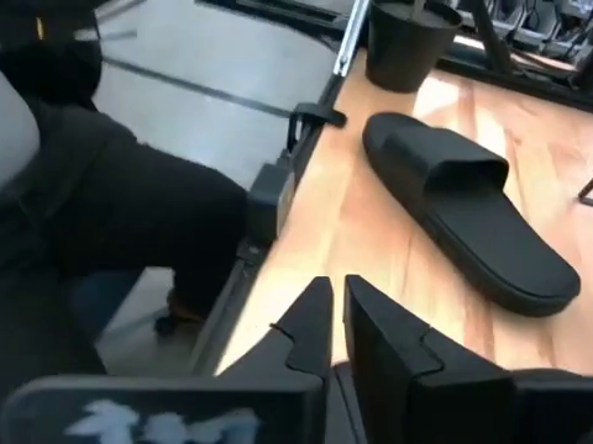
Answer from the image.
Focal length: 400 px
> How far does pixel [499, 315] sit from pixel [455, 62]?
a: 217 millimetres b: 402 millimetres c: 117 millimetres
b
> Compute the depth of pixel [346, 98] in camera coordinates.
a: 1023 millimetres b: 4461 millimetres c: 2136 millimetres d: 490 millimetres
d
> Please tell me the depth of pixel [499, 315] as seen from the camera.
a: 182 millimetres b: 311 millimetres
b
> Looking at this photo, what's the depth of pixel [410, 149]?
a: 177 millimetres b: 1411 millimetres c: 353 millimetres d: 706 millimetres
c
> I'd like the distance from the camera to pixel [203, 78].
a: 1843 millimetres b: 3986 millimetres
a
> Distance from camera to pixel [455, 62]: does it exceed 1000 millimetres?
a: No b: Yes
a
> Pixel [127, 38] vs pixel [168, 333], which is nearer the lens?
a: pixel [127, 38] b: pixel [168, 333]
b
